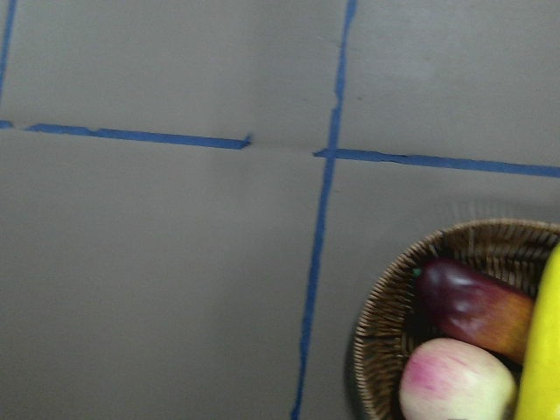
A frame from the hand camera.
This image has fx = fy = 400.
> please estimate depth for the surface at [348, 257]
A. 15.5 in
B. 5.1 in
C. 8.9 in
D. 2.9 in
A
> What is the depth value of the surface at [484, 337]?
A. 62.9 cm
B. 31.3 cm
B
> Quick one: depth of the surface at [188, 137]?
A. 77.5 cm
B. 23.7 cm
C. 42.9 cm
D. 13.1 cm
C
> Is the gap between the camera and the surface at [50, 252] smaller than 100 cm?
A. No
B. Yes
B
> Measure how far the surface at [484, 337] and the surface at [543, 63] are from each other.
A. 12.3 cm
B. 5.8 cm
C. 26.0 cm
C
